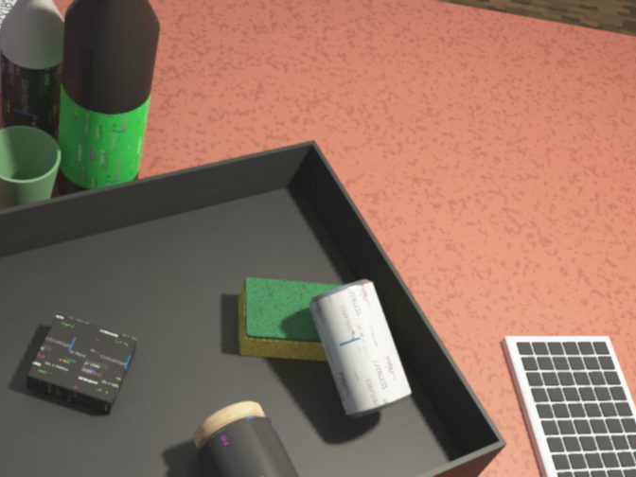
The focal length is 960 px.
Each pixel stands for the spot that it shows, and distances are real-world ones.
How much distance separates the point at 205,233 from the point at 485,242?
34.0 cm

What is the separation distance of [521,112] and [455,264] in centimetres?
30.9

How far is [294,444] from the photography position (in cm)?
92.9

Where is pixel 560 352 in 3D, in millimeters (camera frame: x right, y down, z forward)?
(268, 126, 1060)

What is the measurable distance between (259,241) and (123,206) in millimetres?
158

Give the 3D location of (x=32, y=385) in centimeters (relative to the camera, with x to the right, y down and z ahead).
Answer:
(-26.6, 13.7, 88.8)

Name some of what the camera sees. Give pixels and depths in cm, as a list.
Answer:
- jar [241,444]: 83.5 cm
- sponge [279,319]: 96.4 cm
- can [360,348]: 90.2 cm

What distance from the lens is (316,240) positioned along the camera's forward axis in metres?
1.091

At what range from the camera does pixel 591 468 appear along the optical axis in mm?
980

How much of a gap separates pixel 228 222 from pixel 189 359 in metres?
0.184

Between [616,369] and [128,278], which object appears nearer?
[128,278]

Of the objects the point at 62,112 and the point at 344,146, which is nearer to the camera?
the point at 62,112

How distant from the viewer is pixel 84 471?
861 mm

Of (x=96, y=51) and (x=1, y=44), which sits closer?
(x=96, y=51)

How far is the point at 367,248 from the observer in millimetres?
1030

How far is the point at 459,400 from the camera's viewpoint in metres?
0.946

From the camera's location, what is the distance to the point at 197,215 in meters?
1.071

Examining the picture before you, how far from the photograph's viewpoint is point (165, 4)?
1281 millimetres
